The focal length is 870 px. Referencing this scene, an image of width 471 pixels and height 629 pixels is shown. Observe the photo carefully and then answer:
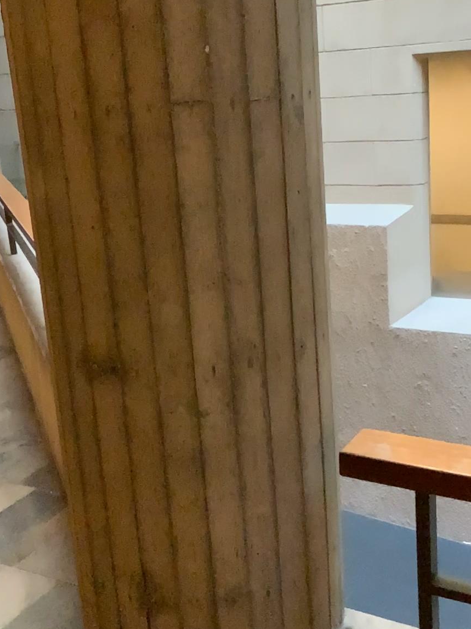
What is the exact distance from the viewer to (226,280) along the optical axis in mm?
1419

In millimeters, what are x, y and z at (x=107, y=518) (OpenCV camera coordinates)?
(-227, 361, 1570)

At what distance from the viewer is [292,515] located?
1.59 m

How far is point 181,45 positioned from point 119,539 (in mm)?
858

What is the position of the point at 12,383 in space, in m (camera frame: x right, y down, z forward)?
(-1.16, 0.36, 4.59)

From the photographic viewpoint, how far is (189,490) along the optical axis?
150cm

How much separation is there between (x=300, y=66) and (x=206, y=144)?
0.25 metres

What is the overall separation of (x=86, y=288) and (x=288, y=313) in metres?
0.34

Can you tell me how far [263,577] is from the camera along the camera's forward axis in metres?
1.58

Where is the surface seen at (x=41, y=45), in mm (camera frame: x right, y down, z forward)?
(-310, -429, 1376)

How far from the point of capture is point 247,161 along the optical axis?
4.53ft

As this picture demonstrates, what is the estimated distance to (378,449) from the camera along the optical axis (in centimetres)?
153

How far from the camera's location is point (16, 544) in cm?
310

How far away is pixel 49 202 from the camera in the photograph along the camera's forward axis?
1.44 m

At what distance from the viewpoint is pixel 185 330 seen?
1.42m
